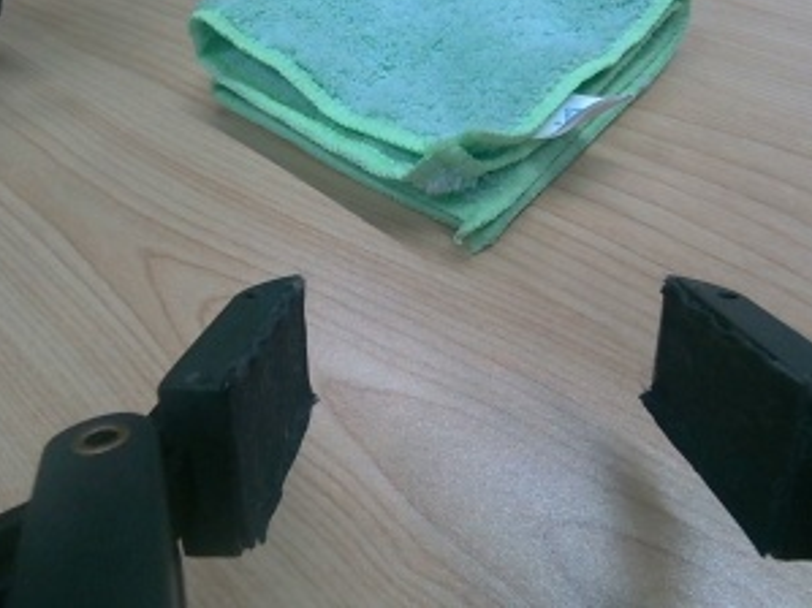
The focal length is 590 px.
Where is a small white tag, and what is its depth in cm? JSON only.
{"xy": [585, 107], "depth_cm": 15.8}
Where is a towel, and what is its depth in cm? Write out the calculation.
Position in the image: (441, 71)
Endpoints: (224, 104), (625, 104)
Apparent size = 625 - 224 = 401 px
Actual size: about 13.1 cm
Distance = focal length * actual size / apparent size = 590 * 13.1 / 401 = 19.3 cm
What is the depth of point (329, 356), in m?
0.14
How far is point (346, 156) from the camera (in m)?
0.17
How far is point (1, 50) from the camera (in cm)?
25.8
